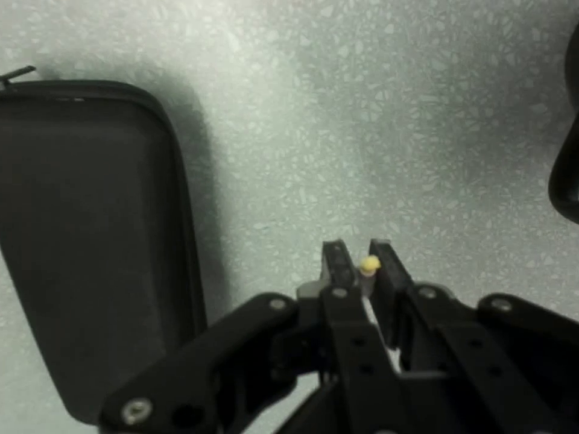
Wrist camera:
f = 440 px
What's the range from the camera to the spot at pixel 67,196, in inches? approx. 8.2in
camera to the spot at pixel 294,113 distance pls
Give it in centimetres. approx. 23.4cm
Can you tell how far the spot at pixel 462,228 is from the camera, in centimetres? approx. 26.0cm
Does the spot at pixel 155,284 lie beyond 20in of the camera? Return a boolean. false
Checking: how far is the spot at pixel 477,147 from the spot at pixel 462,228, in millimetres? approx. 50mm
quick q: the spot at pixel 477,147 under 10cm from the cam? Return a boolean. false
